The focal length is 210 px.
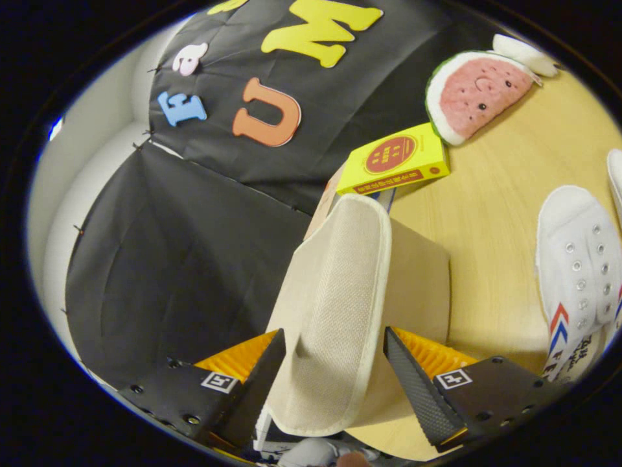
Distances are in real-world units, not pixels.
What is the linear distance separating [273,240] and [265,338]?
2.891ft

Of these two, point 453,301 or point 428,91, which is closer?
point 453,301

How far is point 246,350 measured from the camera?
105mm

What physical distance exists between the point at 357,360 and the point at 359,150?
546 millimetres

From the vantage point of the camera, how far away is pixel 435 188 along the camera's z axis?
1.081ft

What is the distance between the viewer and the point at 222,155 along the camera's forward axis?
0.96 m

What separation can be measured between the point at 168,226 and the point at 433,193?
1.13 m

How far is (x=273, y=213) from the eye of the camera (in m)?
1.03

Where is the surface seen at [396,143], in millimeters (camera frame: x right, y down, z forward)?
(186, -237, 404)

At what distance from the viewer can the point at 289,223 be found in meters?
1.03

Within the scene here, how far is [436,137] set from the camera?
1.049 feet

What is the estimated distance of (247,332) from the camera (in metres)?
0.85

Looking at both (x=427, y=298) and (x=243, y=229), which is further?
(x=243, y=229)

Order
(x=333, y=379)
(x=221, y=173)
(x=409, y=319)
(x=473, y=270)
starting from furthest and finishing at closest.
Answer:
(x=221, y=173) → (x=473, y=270) → (x=409, y=319) → (x=333, y=379)

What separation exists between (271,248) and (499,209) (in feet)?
2.99

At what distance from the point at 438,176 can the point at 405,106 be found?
0.39m

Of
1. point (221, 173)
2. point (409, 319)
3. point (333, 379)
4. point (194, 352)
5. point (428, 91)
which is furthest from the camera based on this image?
point (221, 173)

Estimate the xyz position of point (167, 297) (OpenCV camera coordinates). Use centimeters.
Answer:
(-72.4, 34.6, 79.6)

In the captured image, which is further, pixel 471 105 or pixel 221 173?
pixel 221 173

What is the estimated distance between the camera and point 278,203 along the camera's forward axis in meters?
1.04

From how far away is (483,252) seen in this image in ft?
0.62

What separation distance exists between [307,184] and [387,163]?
59.0cm

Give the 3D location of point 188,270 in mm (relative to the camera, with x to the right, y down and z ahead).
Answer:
(-599, 199, 870)
